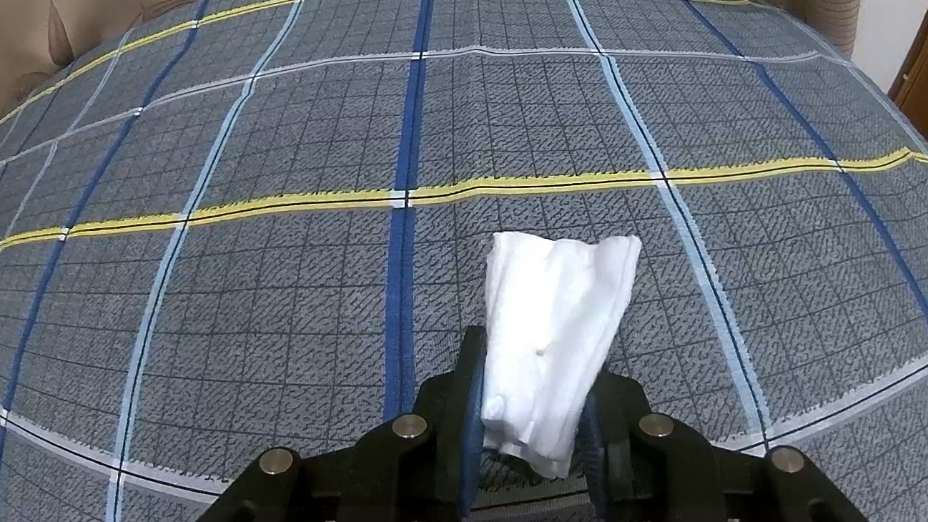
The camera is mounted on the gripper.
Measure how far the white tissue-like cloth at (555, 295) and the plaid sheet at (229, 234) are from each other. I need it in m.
approx. 0.132 m

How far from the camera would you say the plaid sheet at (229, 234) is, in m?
approx. 0.147 m

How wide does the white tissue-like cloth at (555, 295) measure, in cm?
approx. 2.9 cm

